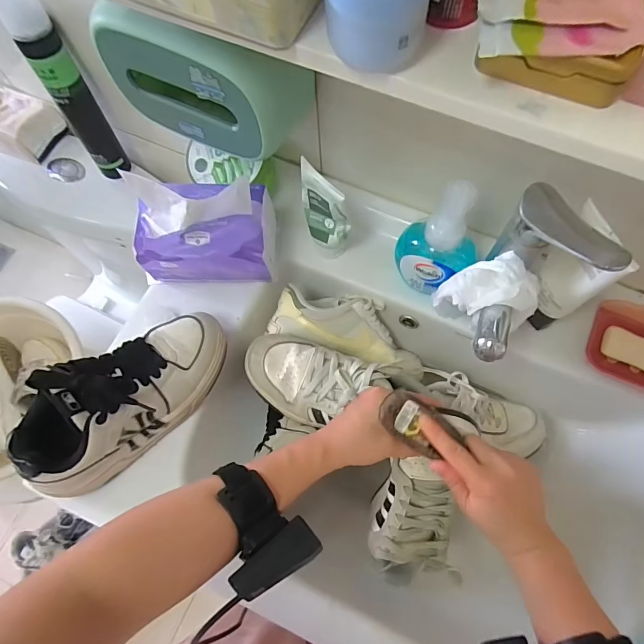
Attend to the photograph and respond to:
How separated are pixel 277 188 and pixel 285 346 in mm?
235

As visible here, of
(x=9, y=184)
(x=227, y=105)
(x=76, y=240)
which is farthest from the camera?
(x=76, y=240)

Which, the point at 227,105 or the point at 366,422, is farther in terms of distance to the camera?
the point at 227,105

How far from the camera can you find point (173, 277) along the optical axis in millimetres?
521

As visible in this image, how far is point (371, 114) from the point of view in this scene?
1.723 feet

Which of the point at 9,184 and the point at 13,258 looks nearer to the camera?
the point at 9,184

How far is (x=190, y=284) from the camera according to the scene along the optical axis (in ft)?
1.821

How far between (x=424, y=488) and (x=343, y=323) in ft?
0.760

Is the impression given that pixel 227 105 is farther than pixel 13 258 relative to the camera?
No

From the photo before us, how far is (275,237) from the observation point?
0.561 metres

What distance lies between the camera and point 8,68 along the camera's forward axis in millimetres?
749

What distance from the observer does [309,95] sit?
17.76 inches

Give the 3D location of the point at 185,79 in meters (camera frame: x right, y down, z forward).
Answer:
(-0.121, -0.214, 0.398)

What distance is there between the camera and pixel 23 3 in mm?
542

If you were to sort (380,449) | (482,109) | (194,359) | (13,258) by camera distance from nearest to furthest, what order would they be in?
(482,109)
(380,449)
(194,359)
(13,258)

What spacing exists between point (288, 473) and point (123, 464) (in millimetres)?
235

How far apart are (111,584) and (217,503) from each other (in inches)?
3.13

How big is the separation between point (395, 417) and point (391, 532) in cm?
14.8

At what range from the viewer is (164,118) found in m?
0.464

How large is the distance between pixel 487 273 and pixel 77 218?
0.897 meters

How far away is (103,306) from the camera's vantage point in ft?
3.404

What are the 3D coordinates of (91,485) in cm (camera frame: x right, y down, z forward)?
(-24.8, 18.0, 43.2)

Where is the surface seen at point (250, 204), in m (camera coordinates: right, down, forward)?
(-0.078, -0.126, 0.471)
